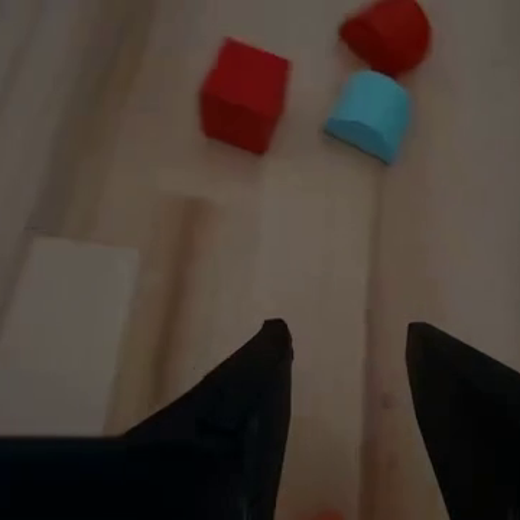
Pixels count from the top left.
Prompt: The light blue block @ (370, 117) stays where it is. Does the red half-round block @ (386, 33) need to move up or down in the image to get there?
Response: down

Prompt: Is the light blue block @ (370, 117) narrow enough for the jaws at an opening of 60mm? Yes or no?
Response: yes

